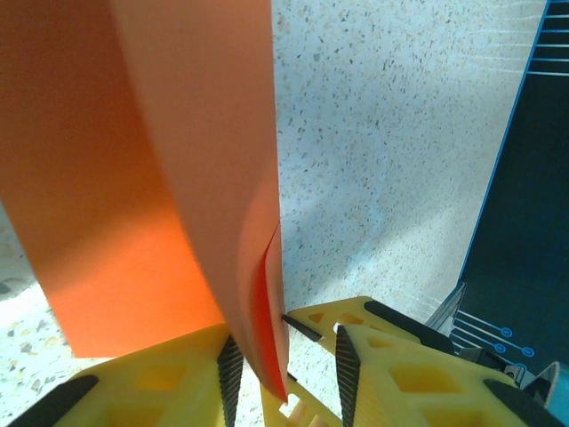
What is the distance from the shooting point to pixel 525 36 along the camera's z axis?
41.0 centimetres

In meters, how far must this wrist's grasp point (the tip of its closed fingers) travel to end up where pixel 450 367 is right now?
0.04

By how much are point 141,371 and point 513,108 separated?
0.59 m

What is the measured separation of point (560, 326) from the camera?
0.57 meters

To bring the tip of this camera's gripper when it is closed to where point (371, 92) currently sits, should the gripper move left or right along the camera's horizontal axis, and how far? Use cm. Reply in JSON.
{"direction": "right", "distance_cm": 4.7}

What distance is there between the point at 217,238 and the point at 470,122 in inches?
12.68

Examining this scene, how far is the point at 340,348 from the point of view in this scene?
8.9 cm

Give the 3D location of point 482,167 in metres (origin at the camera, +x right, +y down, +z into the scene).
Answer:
(0.264, -0.060, 0.458)

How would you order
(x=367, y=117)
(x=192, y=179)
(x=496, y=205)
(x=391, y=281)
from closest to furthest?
(x=192, y=179), (x=367, y=117), (x=391, y=281), (x=496, y=205)

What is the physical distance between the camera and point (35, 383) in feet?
0.34

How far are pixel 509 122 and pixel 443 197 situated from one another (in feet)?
0.88

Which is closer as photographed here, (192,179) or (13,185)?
(13,185)

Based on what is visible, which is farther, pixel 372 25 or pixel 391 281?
pixel 391 281

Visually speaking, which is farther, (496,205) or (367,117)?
(496,205)

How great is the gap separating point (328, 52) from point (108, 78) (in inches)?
3.93

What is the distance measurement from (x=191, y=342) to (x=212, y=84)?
0.08m

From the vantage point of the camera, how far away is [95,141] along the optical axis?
0.09 metres

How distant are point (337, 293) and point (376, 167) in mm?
90

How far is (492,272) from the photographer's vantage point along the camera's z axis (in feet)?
2.02

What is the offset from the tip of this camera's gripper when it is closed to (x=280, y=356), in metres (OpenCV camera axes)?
(-0.003, 0.036, 0.077)

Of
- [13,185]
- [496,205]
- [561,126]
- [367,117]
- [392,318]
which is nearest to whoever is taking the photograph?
[13,185]

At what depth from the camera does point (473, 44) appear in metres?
0.29

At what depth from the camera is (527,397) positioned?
2.23 inches

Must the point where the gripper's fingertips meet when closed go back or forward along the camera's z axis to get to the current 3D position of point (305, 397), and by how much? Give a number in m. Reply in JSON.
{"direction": "forward", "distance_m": 0.047}

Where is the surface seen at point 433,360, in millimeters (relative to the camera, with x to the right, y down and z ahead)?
(30, 29, 68)

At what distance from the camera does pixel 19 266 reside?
0.295ft

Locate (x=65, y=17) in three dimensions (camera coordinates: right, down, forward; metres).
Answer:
(-0.050, -0.045, 0.078)
